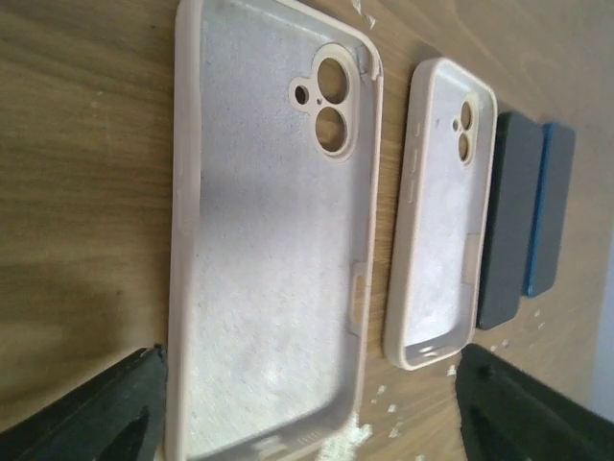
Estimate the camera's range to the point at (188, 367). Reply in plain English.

From where the picture was taken, the point at (188, 367) is about 109 mm away.

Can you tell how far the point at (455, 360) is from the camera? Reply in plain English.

The picture puts the point at (455, 360) at a depth of 245 mm.

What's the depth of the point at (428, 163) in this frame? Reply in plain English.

The point at (428, 163) is at a depth of 188 mm.

